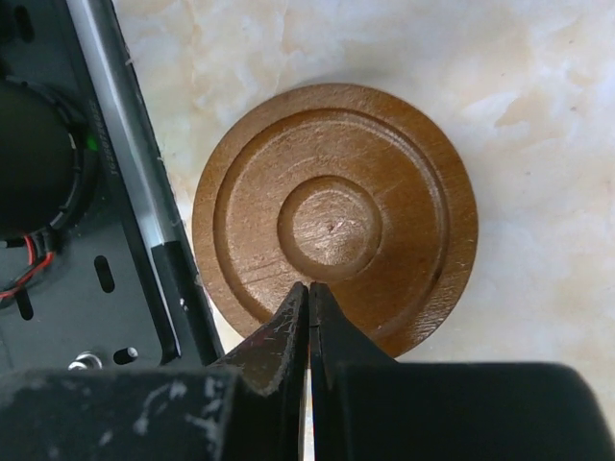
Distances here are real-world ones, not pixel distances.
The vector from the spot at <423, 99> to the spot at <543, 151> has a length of 4.9 cm.
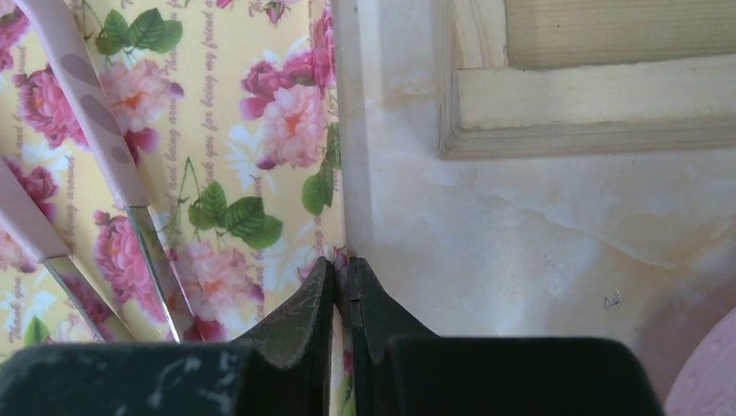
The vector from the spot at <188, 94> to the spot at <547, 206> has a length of 14.3 cm.
